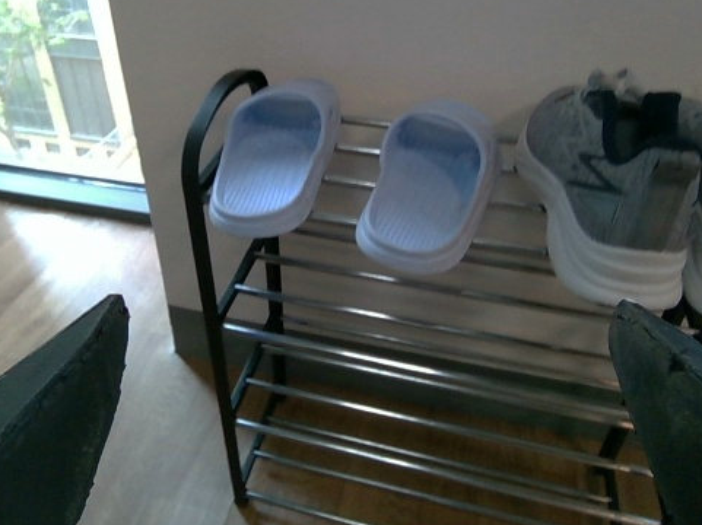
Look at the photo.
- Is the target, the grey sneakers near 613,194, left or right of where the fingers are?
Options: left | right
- right
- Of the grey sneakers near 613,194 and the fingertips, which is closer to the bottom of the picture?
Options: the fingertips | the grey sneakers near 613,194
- the fingertips
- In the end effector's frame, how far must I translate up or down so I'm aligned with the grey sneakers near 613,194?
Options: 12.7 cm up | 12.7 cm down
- 12.7 cm down
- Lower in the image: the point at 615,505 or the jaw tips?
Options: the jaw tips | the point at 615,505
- the point at 615,505
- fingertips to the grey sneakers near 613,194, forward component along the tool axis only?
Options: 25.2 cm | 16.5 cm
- 25.2 cm
